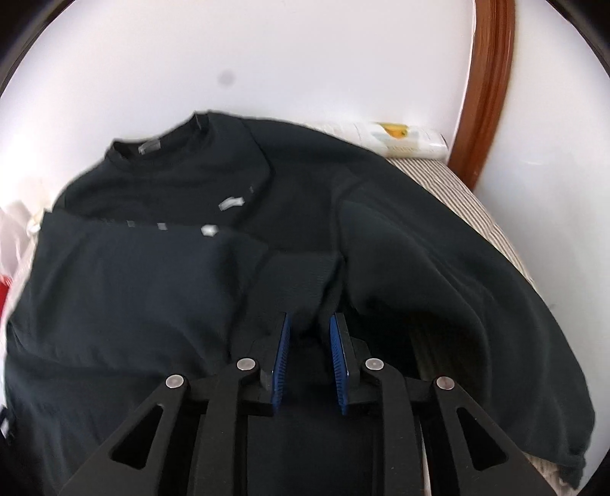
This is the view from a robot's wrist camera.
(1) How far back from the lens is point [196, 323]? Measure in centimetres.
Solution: Somewhere near 14.2 cm.
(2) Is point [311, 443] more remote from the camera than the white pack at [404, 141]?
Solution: nope
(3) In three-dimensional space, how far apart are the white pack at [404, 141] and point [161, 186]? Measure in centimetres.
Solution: Approximately 38.9 cm.
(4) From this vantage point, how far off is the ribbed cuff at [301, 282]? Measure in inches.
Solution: Somewhere near 6.2 in.
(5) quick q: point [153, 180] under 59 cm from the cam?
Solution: yep
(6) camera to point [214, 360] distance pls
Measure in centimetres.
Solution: That's 13.1 cm.
